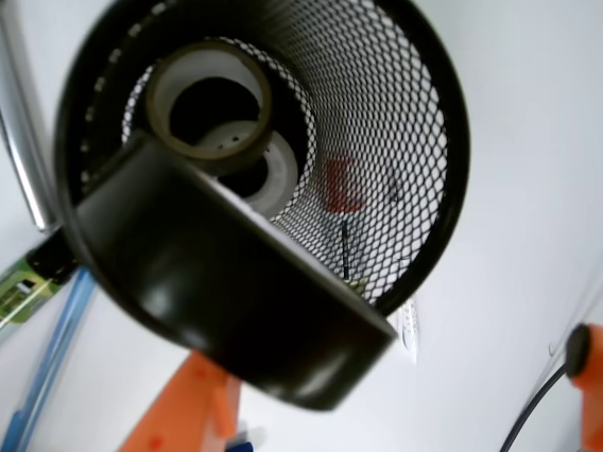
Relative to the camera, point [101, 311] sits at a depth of 6.8 inches.
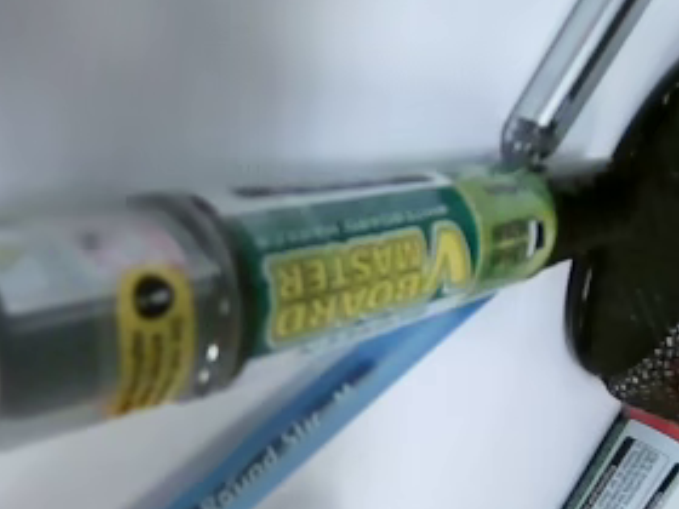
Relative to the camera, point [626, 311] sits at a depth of 7.1 inches.
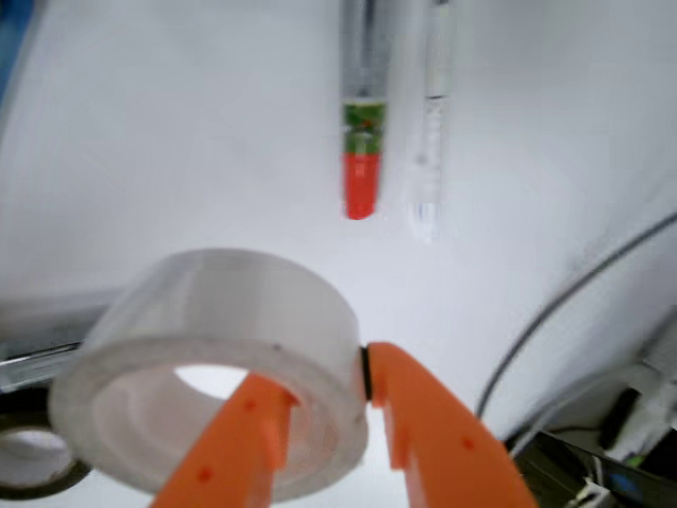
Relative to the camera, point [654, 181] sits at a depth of 12.5 inches.
